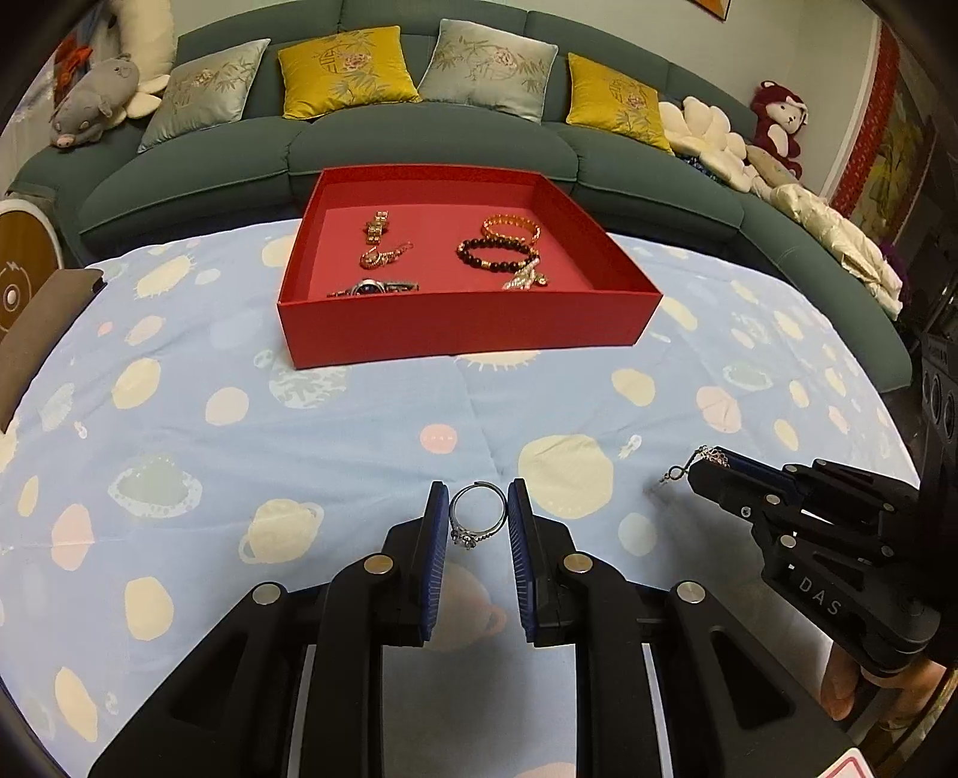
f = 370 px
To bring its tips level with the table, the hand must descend 3.7 cm.
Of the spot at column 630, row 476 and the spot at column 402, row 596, the spot at column 630, row 476 is lower.
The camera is 16.0 cm above the table.
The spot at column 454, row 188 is 2.0 cm above the table.
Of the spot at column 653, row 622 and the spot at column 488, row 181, the spot at column 653, row 622 is higher.
